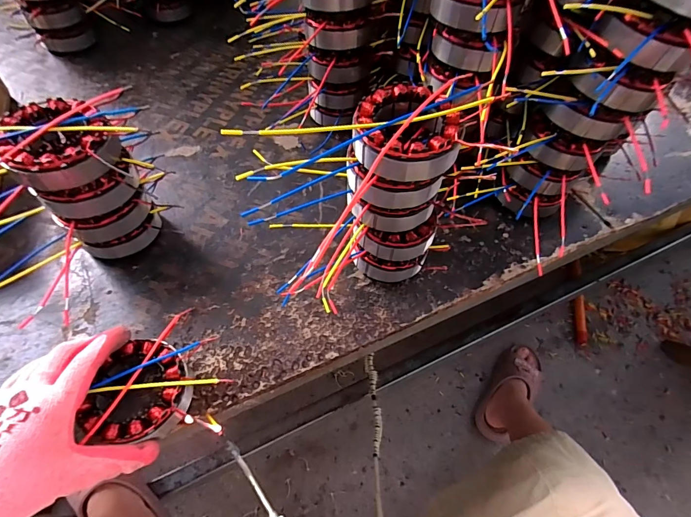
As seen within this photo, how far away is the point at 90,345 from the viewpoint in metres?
0.295

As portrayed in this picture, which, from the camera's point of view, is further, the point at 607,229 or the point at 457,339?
the point at 457,339

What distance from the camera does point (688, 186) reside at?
0.543 meters

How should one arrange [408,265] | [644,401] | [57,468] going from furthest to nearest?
[644,401] → [408,265] → [57,468]

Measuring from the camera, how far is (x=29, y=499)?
9.36 inches

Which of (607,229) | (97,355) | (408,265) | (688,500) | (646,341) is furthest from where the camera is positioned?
(646,341)

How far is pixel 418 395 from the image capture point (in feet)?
2.902

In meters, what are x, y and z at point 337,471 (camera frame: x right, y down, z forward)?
(-0.017, 0.461, 0.796)

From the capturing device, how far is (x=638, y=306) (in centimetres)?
103.9

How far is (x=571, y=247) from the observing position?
0.472 meters

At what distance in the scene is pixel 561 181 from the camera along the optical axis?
0.434 meters

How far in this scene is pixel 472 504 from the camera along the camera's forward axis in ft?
1.934

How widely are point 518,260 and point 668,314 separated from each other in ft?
2.953

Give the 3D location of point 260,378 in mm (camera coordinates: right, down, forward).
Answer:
(-82, 116, 354)

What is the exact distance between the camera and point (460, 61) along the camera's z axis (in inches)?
15.33

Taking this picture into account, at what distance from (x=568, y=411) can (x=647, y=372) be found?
0.778 feet

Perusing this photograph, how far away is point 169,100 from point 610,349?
45.17 inches

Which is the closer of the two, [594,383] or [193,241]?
[193,241]

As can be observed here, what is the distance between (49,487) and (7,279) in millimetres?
217

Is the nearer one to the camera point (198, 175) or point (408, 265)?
point (408, 265)

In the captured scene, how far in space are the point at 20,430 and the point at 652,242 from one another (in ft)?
4.375

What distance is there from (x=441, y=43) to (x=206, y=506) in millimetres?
904

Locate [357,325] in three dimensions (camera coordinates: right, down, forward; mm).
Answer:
(13, 71, 392)
